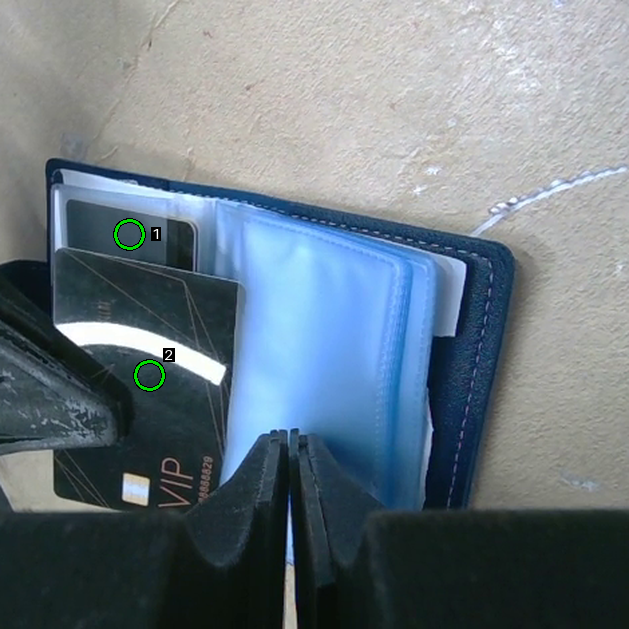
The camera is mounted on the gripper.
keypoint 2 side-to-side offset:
4.1 centimeters left.
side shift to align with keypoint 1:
4.6 centimeters left.
